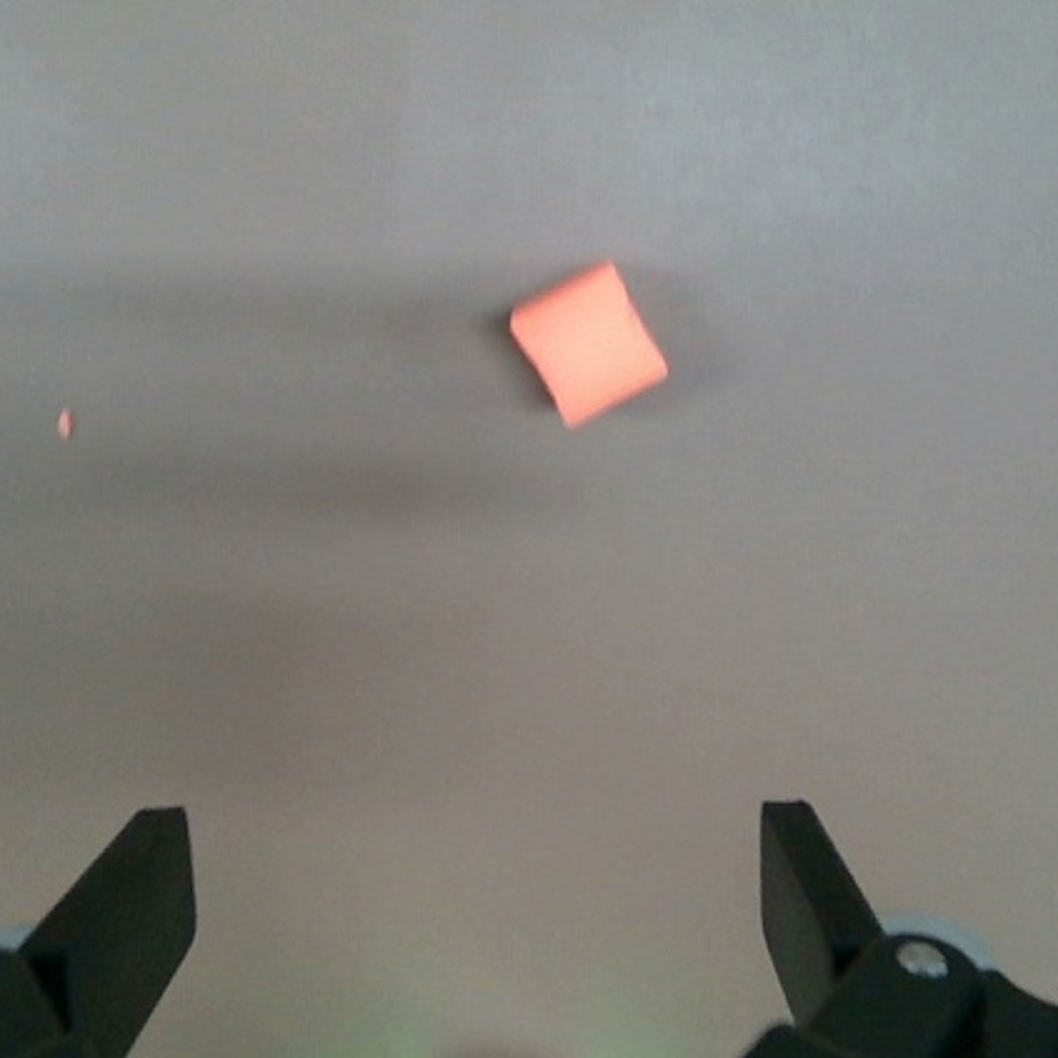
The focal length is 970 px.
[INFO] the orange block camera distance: 21 in
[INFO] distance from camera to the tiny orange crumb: 22 in
